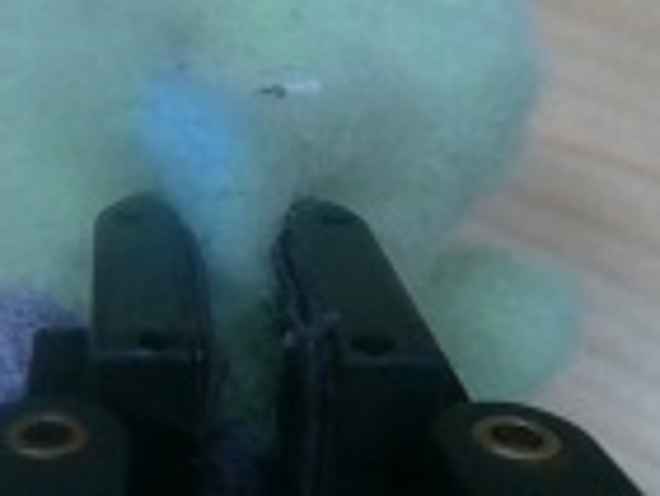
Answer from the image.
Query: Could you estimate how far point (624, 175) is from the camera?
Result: Roughly 8.7 inches from the viewpoint.
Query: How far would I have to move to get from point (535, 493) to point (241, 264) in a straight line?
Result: Estimated: 1.6 inches.
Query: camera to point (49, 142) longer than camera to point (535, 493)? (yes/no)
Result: Yes
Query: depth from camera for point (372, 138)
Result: The depth is 5.1 inches.
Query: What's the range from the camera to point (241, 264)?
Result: Approximately 3.9 inches.
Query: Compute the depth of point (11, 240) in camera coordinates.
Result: Roughly 4.2 inches.
